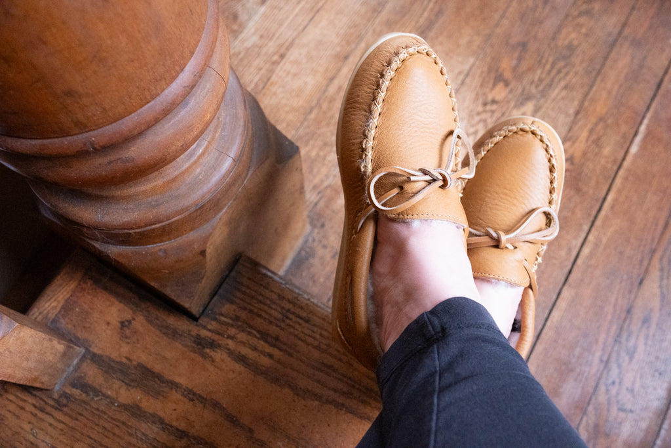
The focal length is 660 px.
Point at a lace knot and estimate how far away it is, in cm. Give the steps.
Location: (417, 176)
Opposite edges: (360, 215), (474, 153)
Apparent size = √((474 − 360)² + (215 − 153)²) = 130 px
Physical size ≈ 9.3 cm
Distance from the camera = focal length × physical size ÷ apparent size = 660 × 9.3 ÷ 130 = 47.2 cm
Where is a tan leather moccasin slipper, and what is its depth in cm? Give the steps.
Location: (392, 168)
Opposite edges: (354, 353), (419, 39)
Apparent size = √((419 − 354)² + (353 − 39)²) = 321 px
Physical size ≈ 24.2 cm
Distance from the camera = focal length × physical size ÷ apparent size = 660 × 24.2 ÷ 321 = 49.8 cm
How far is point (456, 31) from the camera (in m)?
0.679
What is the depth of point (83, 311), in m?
0.465
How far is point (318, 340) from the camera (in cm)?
47.9
